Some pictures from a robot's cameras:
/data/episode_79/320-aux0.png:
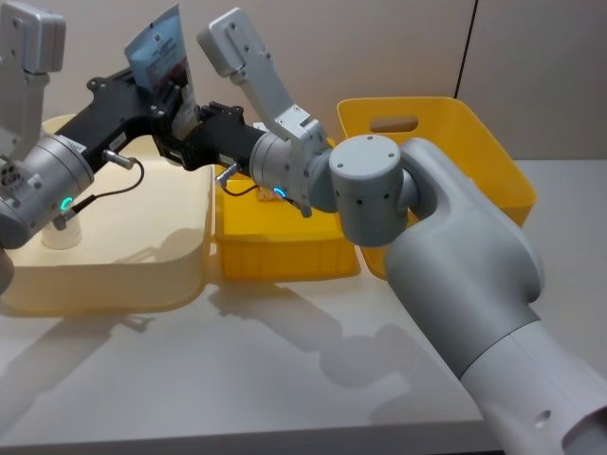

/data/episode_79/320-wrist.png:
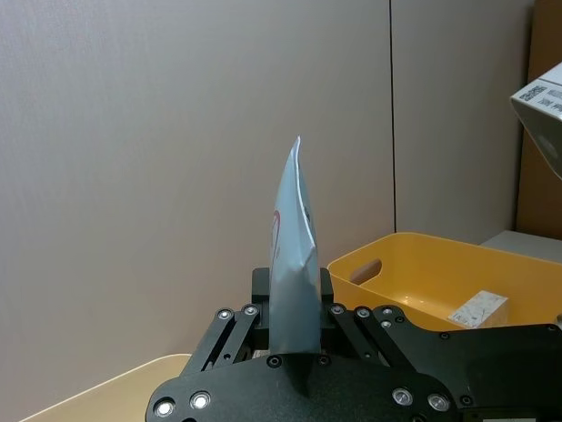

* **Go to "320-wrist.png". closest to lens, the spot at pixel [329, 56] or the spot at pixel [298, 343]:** The spot at pixel [298, 343]
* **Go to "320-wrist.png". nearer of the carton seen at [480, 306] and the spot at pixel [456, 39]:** The carton seen at [480, 306]
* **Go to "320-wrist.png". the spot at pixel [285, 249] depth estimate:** 12.3 centimeters
